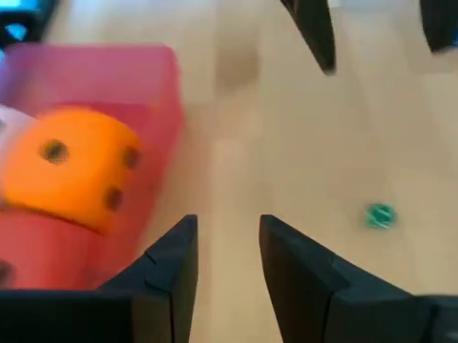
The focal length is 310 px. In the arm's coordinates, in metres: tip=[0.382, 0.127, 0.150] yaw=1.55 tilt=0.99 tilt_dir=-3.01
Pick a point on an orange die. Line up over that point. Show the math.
Orange die: at (72, 157)
Where the gripper would land: (254, 310)
Error right in the picture ≈ -0.100 m
Error up in the picture ≈ 0.075 m
Picture right, in the arm's axes = (cos(yaw), sin(yaw)) = (cos(1.55), sin(1.55)) = (0.021, 1.000)
Picture up, in the arm's axes = (-sin(yaw), cos(yaw)) = (-1.000, 0.021)
Move = error right · picture right + error up · picture up = -0.100 · (0.021, 1.000) + 0.075 · (-1.000, 0.021) = (-0.077, -0.098) m
Target = tip + move = (0.382, 0.127) + (-0.077, -0.098) = (0.305, 0.029) m
Length of the move = √((-0.077)² + (-0.098)²) = 0.125 m
Lined up to begin with (within 0.02 m)? 0.125 ≥ 0.02, so no
